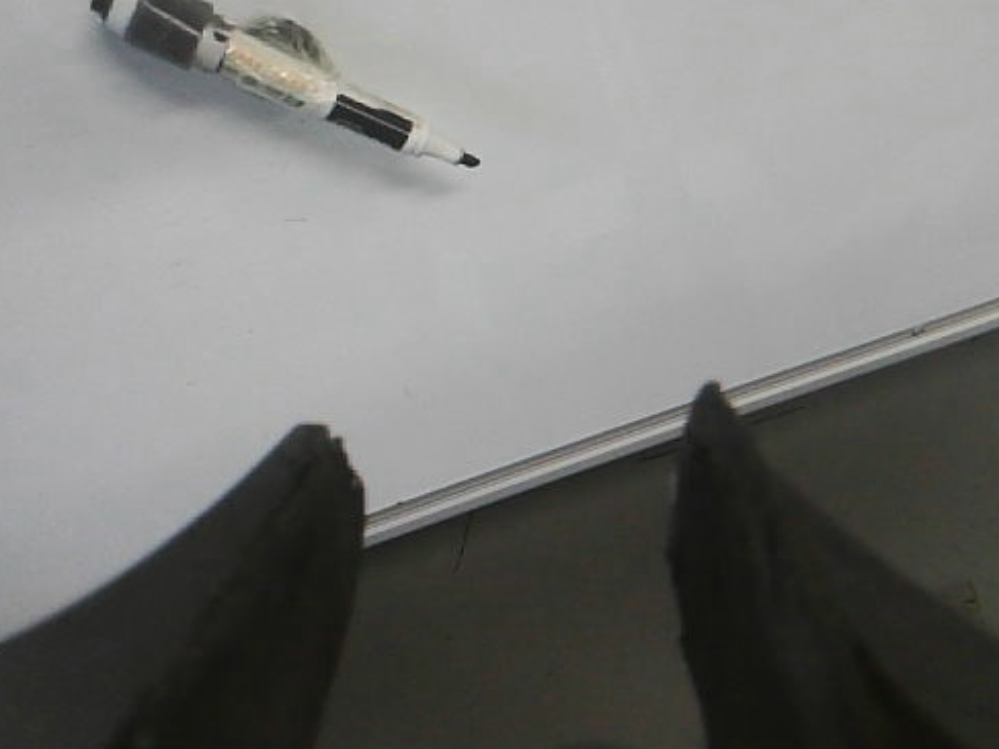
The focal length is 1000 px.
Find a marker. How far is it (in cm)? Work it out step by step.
Position in the image: (271, 56)
Endpoints: (276, 102), (305, 29)
Apparent size = √((305 - 276)² + (102 - 29)²) = 79 px
Actual size ≈ 2.8 cm
Distance = focal length · actual size / apparent size = 1000 · 2.8 / 79 = 35.4 cm
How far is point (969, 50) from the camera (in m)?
0.422
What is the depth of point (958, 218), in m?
0.466
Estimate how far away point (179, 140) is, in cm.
36.0
